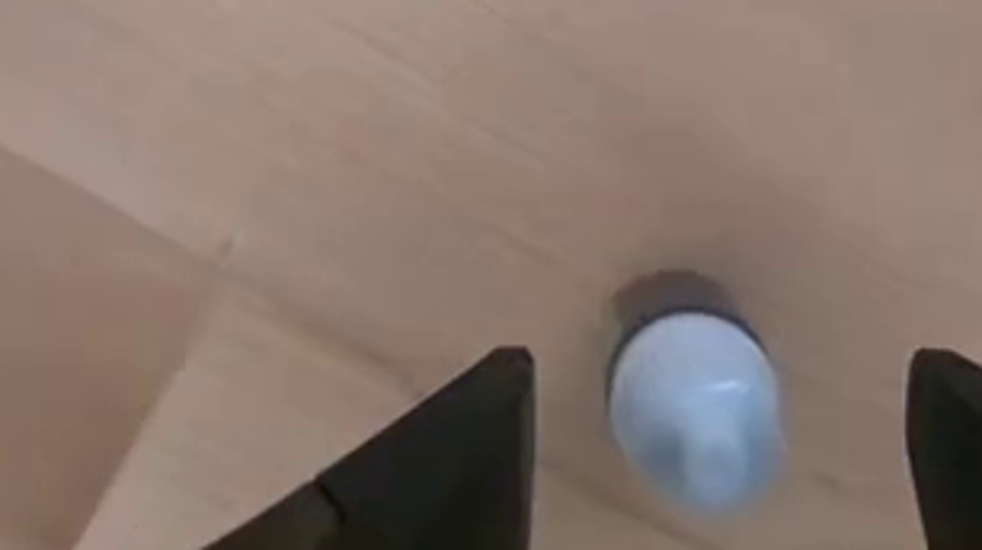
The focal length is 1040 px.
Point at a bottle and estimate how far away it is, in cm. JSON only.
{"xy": [692, 372], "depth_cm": 12.3}
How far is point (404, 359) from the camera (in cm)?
13.8
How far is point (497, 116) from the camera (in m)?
0.135
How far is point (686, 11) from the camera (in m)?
0.135
